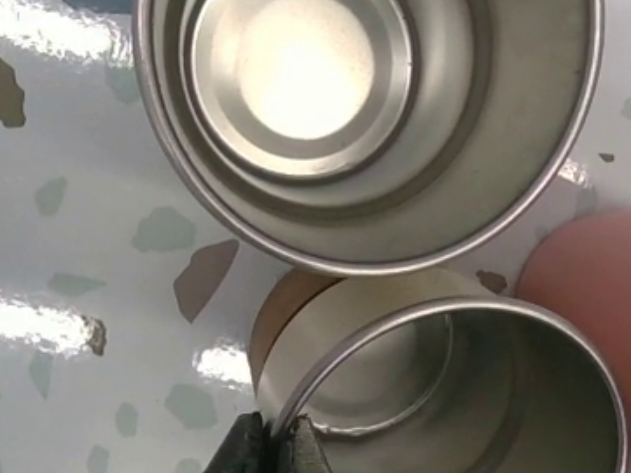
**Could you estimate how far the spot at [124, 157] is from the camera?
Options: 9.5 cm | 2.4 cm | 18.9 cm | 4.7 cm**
18.9 cm

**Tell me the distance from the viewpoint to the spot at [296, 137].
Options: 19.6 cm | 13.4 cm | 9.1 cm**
19.6 cm

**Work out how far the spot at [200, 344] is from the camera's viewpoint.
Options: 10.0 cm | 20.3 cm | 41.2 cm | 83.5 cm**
20.3 cm

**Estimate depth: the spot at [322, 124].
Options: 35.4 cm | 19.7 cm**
19.7 cm

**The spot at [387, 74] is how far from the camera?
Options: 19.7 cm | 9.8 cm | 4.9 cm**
19.7 cm

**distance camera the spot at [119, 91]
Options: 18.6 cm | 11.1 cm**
18.6 cm

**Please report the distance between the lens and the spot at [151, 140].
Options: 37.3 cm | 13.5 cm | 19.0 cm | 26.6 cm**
19.0 cm

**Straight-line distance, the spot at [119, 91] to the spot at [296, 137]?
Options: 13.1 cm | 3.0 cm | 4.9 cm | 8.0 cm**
4.9 cm

